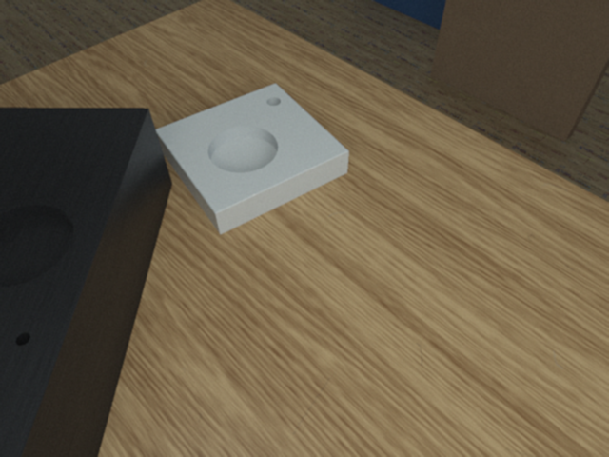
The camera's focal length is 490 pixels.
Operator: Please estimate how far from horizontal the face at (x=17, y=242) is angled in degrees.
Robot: 0°
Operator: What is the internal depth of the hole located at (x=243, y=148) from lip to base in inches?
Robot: 0.4 inches
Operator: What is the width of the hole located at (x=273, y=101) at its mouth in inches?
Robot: 0.4 inches
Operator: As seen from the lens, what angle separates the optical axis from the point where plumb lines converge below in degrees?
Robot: 39°
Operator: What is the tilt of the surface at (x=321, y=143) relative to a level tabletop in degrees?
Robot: 0°
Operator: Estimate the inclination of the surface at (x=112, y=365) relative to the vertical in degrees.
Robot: 0°
